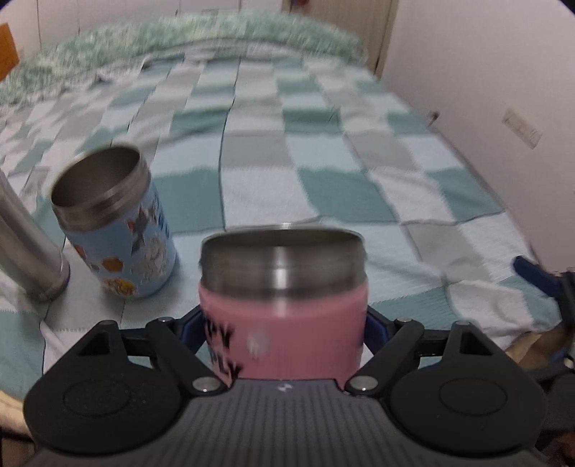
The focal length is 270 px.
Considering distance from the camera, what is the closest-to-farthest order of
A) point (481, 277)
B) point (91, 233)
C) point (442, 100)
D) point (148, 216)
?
point (91, 233), point (148, 216), point (481, 277), point (442, 100)

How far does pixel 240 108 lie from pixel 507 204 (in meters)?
1.449

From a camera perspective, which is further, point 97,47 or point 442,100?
point 442,100

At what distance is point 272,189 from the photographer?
319mm

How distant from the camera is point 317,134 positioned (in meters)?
0.420

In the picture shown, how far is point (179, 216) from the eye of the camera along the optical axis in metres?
0.277

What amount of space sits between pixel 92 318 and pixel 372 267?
0.273 metres

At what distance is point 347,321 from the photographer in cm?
10.1

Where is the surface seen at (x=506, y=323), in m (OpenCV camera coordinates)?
(0.222, 0.084, 0.193)

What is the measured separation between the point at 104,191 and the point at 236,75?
0.584 m

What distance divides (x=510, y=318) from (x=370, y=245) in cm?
18.4

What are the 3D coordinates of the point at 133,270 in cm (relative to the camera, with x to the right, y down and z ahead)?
(-11.4, 2.2, 17.8)

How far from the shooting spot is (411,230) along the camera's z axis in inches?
11.58

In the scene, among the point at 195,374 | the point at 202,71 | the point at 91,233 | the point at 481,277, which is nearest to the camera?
the point at 195,374

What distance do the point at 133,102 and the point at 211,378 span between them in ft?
2.049

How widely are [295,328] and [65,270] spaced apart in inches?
10.38

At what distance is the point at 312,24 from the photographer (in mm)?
792

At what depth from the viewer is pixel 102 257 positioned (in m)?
0.156

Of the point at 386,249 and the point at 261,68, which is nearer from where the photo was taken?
the point at 386,249

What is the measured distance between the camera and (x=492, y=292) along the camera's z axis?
223 mm

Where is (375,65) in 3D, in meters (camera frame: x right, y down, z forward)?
(0.791, -1.539, 1.912)

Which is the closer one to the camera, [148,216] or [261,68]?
[148,216]

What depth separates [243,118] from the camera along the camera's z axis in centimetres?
43.6
